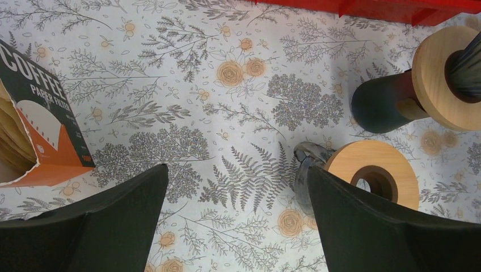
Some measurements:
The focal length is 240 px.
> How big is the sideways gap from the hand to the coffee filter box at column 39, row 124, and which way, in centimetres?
It's 18.4 cm left.
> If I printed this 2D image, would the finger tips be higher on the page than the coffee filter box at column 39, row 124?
No.
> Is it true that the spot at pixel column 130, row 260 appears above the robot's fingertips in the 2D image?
No.
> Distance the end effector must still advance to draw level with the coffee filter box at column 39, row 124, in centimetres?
Close to 7.1 cm.
